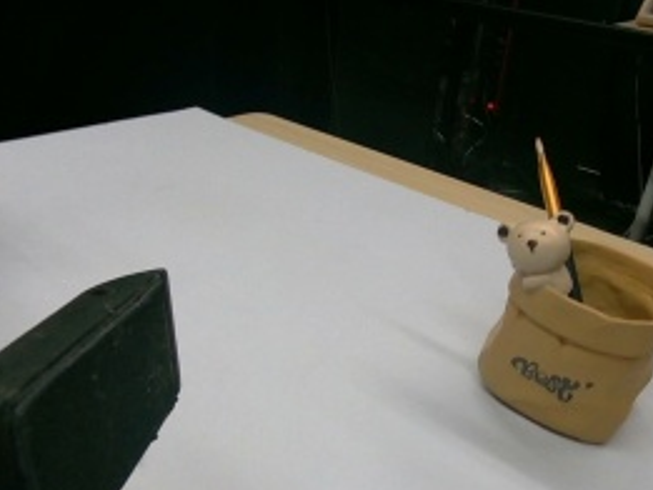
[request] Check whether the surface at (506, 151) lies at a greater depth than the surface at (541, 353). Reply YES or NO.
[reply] YES
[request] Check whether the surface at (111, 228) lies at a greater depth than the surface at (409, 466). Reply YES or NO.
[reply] YES
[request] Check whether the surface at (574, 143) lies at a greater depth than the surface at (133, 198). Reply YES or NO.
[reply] YES
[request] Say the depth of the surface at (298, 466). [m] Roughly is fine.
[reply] 0.24 metres
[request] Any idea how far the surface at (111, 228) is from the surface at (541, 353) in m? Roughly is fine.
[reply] 0.33 metres
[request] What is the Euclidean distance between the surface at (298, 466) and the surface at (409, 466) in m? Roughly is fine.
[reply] 0.05 metres
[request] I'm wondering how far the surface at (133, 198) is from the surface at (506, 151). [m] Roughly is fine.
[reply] 1.89 metres
